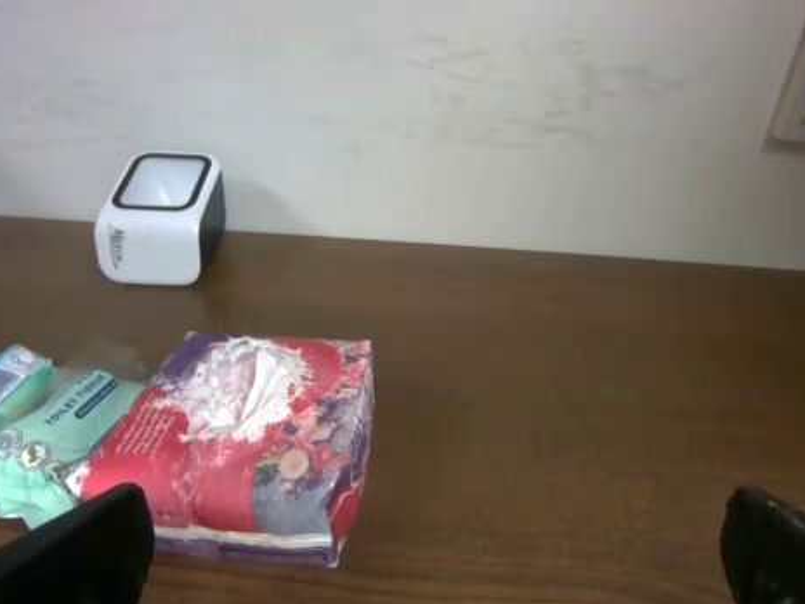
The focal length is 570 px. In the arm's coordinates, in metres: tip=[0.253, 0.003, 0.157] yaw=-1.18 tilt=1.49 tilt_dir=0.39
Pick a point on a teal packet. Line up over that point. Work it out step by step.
Teal packet: at (11, 476)
Spot straight below the gripper: below the image
Error right in the image ≈ -0.188 m
Error up in the image ≈ 0.121 m
Image right, in the arm's axes = (cos(yaw), sin(yaw)) = (cos(-1.18), sin(-1.18)) = (0.381, -0.925)
Image up, in the arm's axes = (-sin(yaw), cos(yaw)) = (0.925, 0.381)
Move = error right × image right + error up × image up = -0.188 × (0.381, -0.925) + 0.121 × (0.925, 0.381) = (0.040, 0.220) m
New position = tip + move = (0.253, 0.003) + (0.040, 0.220) = (0.293, 0.223) m
Distance to move = √(0.040² + 0.220²) = 0.224 m
Lined up to begin with (within 0.02 m)? 0.224 ≥ 0.02, so no
